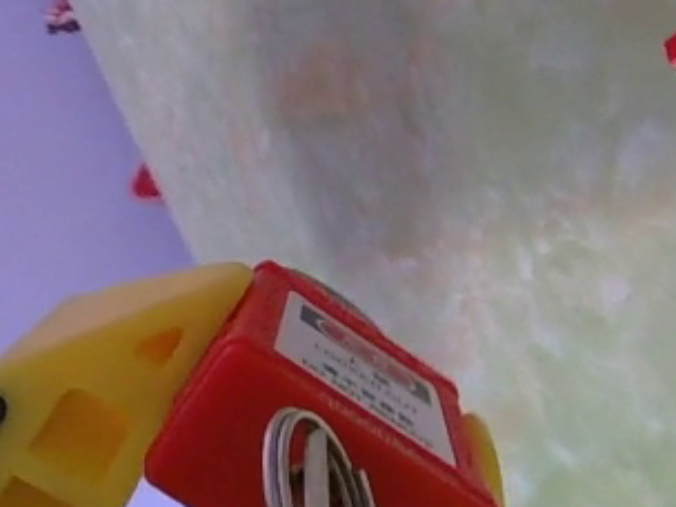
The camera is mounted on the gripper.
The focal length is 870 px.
camera range to point x=54, y=170 = 78.8 centimetres
point x=90, y=214 z-depth = 79.4 centimetres
camera range to point x=34, y=336 = 12.0 centimetres
point x=261, y=7 z-depth = 37.0 centimetres
